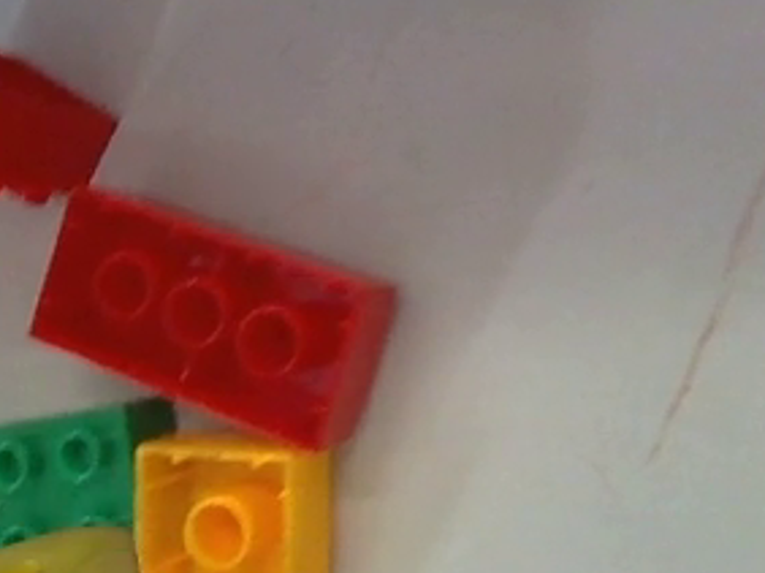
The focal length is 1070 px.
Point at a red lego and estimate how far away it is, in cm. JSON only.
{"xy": [261, 335], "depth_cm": 19.9}
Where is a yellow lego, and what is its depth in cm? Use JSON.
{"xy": [231, 520], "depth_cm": 20.1}
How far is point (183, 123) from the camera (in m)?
0.23
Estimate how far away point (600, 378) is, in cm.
19.9
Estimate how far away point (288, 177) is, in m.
0.22
